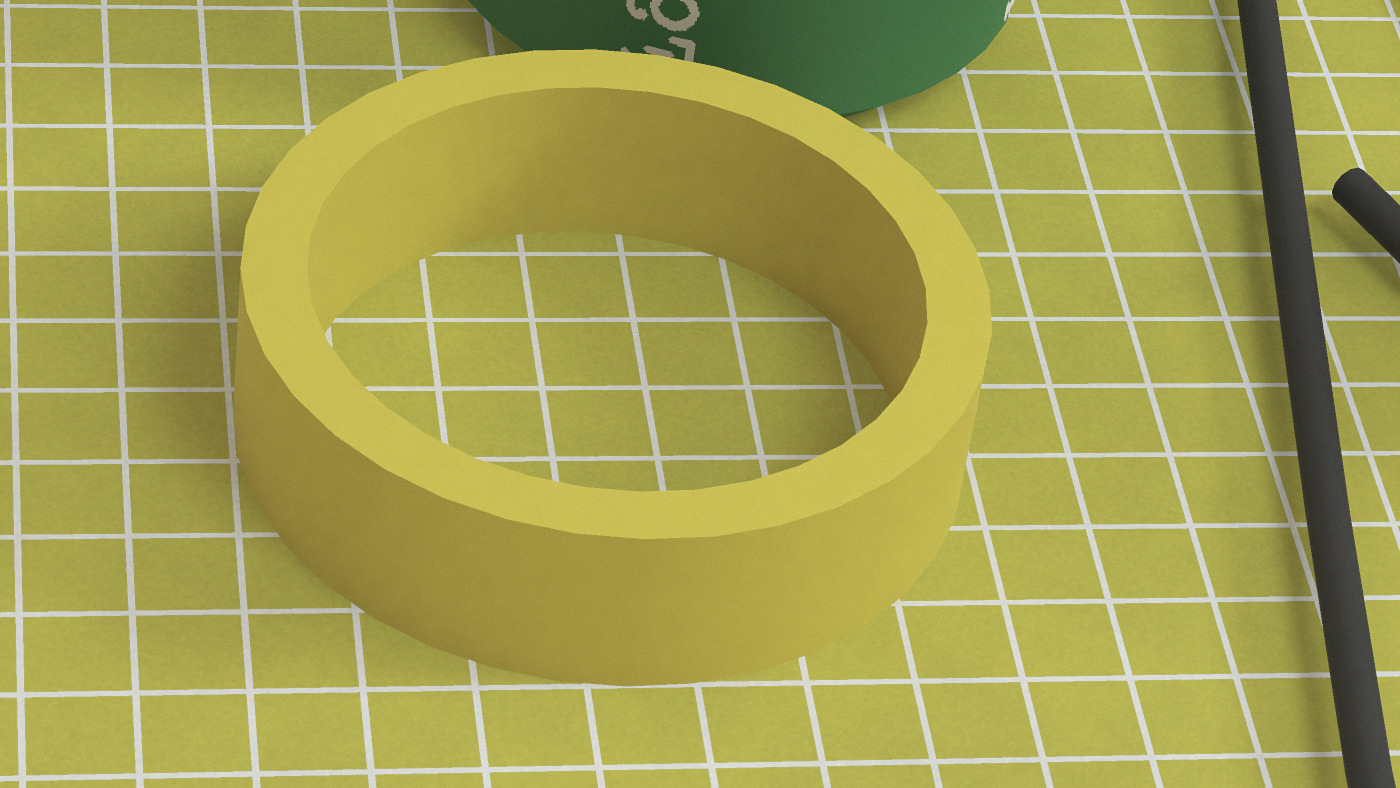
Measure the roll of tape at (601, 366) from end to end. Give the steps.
True size ≈ 9.0 cm
Endpoints: (239, 296), (970, 438)
Size in the image = √((970 − 239)² + (438 − 296)²) = 745 px
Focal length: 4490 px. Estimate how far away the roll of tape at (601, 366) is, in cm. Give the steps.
Distance = focal length × true size / size in the image = 4490 × 9.0 / 745 = 54.2 cm
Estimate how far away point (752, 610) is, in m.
0.525
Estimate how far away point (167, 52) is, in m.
0.610
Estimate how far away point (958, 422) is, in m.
0.535
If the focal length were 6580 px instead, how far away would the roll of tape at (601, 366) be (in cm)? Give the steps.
Distance = focal length × true size / size in the image = 6580 × 9.0 / 745 = 79.5 cm
